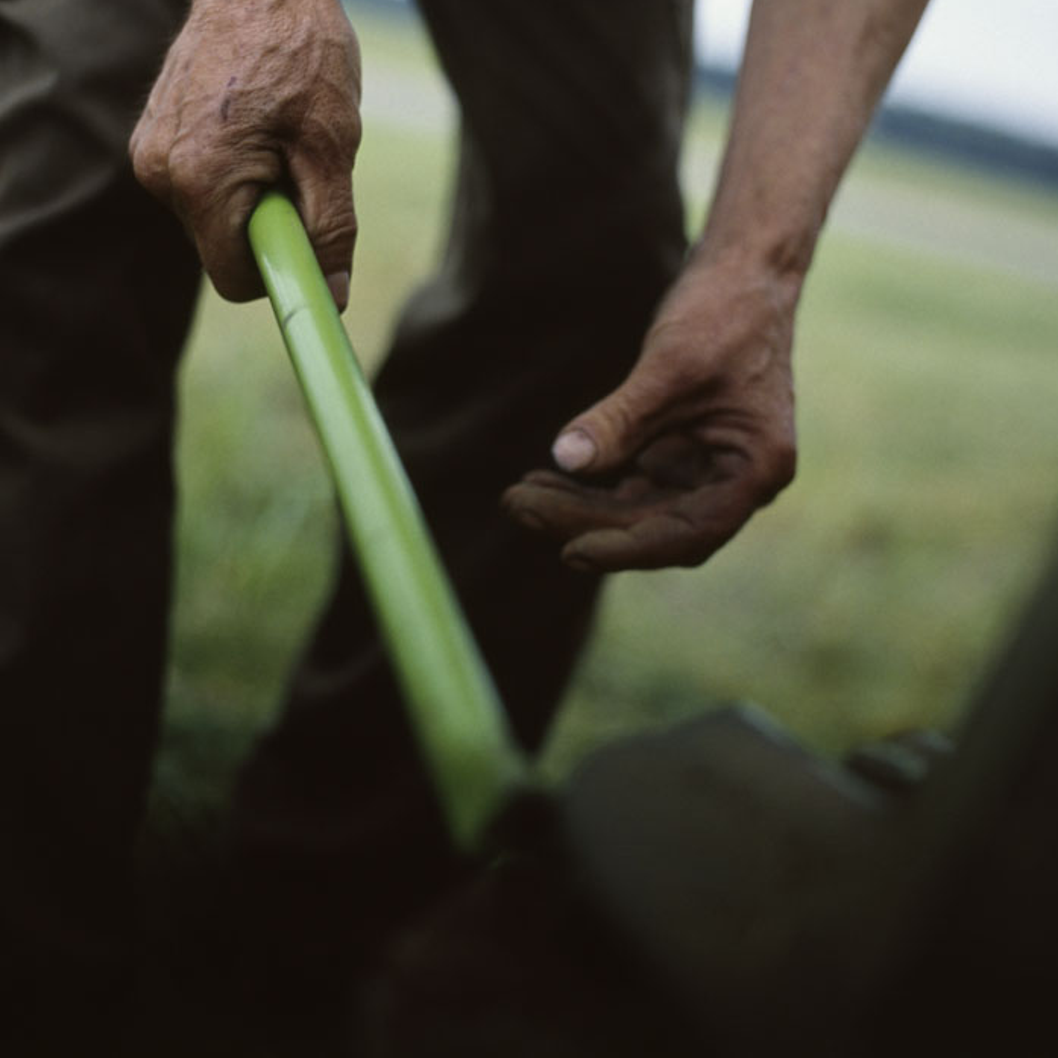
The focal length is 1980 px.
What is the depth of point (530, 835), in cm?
75.0
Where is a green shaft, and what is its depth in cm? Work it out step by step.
Position in the image: (392, 538)
Opposite edges: (264, 196), (492, 815)
Size in the image = sqrt((492 - 264)^2 + (815 - 196)^2) = 660 px
True size ≈ 27.0 cm
Depth = focal length * true size / size in the image = 1980 * 27.0 / 660 = 81.0 cm
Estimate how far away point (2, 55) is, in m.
1.125
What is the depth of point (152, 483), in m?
1.181
